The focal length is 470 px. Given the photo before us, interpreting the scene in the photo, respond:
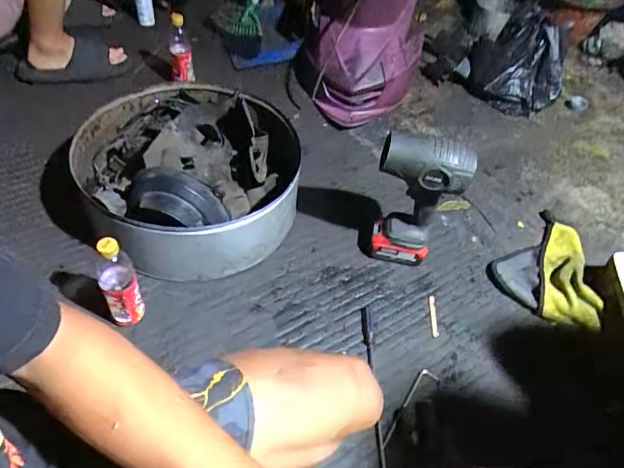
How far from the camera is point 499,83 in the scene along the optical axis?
1.196 metres

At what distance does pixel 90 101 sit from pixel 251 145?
561mm

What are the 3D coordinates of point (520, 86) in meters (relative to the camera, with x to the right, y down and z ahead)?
(0.533, -0.376, 1.197)

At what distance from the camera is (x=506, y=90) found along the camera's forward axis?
119.7 centimetres

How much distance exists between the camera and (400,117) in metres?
1.229

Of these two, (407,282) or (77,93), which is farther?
(77,93)

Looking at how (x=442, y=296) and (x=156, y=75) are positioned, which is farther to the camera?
(x=156, y=75)

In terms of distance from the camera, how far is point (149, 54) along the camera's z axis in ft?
4.291

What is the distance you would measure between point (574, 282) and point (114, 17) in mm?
1505

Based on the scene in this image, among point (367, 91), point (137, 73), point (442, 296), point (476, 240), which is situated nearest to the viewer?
point (442, 296)

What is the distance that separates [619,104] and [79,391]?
1430 mm

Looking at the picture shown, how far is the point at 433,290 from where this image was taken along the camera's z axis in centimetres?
93.1

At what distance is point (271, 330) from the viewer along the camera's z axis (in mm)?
830

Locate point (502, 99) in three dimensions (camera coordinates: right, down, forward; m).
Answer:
(0.492, -0.348, 1.212)

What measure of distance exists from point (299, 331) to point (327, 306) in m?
0.074

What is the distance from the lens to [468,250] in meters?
1.013

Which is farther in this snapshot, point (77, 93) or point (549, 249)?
point (77, 93)

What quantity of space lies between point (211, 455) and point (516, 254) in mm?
836

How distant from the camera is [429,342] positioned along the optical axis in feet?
2.816

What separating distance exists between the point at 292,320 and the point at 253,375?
31.6 cm

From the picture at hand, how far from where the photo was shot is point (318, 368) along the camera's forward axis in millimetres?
568

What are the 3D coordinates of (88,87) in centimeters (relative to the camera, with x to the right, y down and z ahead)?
(-57.9, -38.0, 121.4)

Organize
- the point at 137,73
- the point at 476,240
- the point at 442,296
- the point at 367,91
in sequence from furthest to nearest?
the point at 137,73, the point at 367,91, the point at 476,240, the point at 442,296
